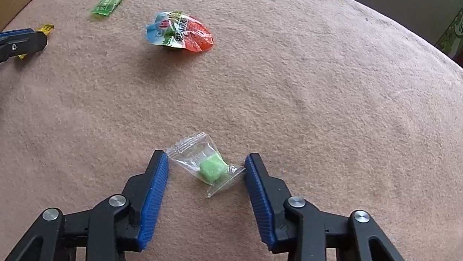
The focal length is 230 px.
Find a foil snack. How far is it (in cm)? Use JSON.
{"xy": [179, 31], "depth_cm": 15.1}
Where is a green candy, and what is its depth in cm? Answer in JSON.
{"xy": [208, 167], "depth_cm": 11.8}
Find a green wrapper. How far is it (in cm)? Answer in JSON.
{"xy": [111, 0], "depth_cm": 19.6}
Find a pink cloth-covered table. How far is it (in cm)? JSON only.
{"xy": [277, 88], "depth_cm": 14.7}
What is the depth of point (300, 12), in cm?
18.7
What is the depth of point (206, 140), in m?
0.130
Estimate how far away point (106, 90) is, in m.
0.149
